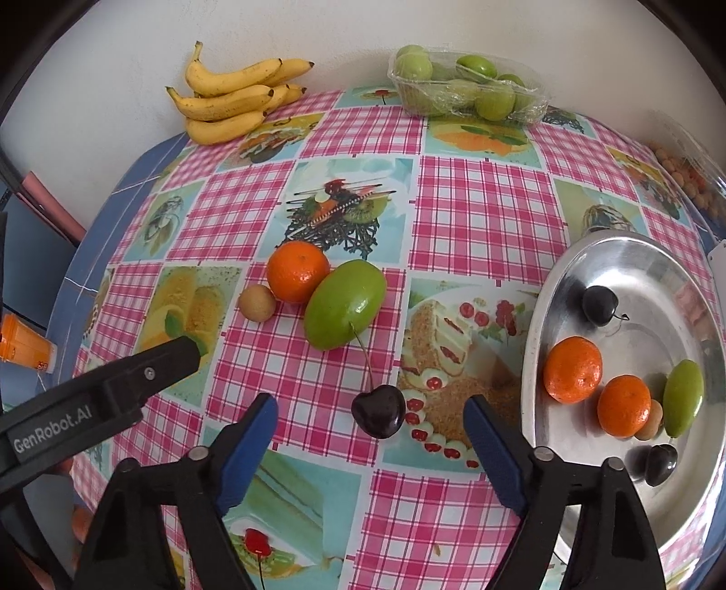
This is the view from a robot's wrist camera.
depth reading for the spot at pixel x=488, y=344 (cm): 15.4
Euclidean the spot at pixel x=172, y=320–the table near x=477, y=213 (cm): 26.6
the table near x=477, y=213 distance from lens (cm): 18.7
more distant: the spot at pixel x=172, y=320 or the spot at pixel x=347, y=381: spot at pixel x=172, y=320
d(the spot at pixel x=299, y=428, the spot at pixel x=268, y=542) (cm): 8.3
the spot at pixel x=347, y=381 → the spot at pixel x=272, y=465 length (cm): 7.2
the spot at pixel x=340, y=527 camera depth (cm): 12.7
